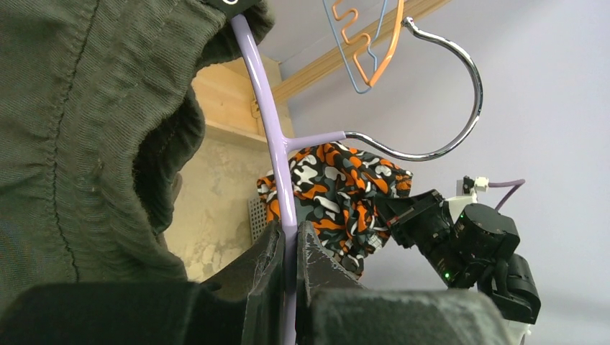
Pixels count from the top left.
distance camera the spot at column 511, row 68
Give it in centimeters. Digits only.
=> 74.1
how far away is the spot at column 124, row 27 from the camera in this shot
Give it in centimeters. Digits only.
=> 9.6
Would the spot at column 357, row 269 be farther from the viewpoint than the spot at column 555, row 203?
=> no
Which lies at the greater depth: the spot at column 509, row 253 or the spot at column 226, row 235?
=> spot at column 226, row 235
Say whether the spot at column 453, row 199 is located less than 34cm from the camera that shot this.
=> no
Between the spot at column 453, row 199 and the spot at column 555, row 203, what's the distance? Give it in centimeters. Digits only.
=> 39.7
